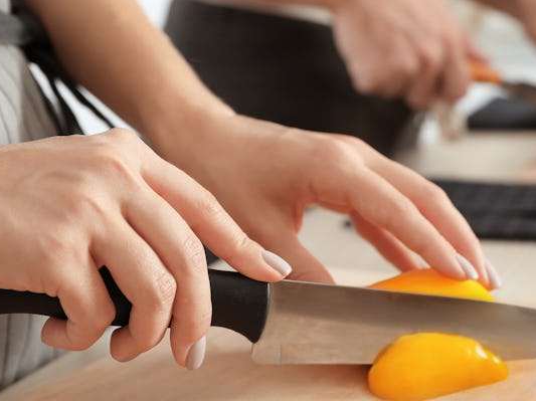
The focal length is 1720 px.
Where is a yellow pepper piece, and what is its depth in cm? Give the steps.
Location: (434, 284)
Opposite edges: (370, 284), (493, 296)
Span in pixels = √((493 - 370)² + (296 - 284)²) = 124 px
Actual span ≈ 6.2 cm
Depth = focal length · actual span / span in pixels = 1720 · 6.2 / 124 = 86.0 cm
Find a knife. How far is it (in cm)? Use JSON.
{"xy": [334, 320], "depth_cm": 81.5}
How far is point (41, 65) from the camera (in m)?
0.975
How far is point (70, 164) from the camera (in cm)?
71.9
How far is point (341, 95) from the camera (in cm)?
144.5
